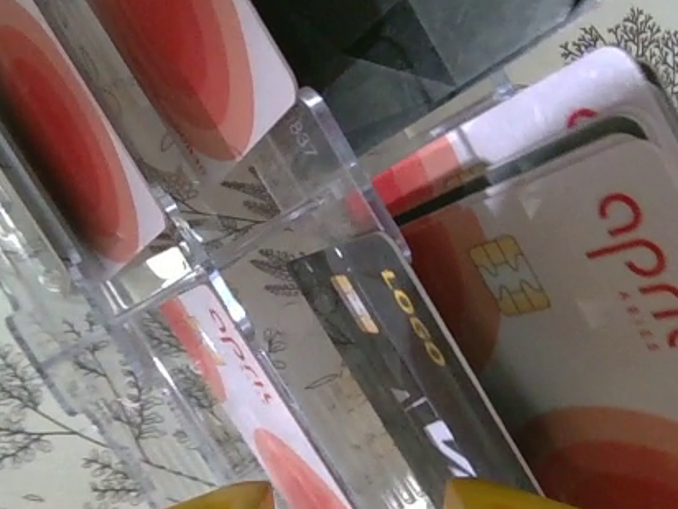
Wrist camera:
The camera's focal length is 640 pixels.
the surface at x=570, y=256 depth value: 7.7 centimetres
the surface at x=560, y=379 depth from viewpoint: 8.7 centimetres
the surface at x=160, y=32 → the surface at x=547, y=335 length: 7.2 centimetres
range to the surface at x=568, y=233: 7.6 centimetres
the surface at x=576, y=397 distance from viewpoint: 8.6 centimetres
